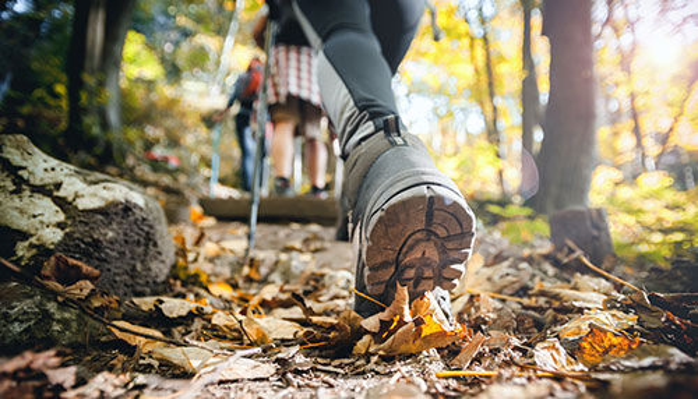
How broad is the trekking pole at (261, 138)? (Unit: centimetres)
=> roughly 2.1 cm
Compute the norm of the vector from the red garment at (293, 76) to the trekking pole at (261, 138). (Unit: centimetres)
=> roughly 66.2 cm
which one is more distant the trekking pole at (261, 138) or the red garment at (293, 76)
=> the red garment
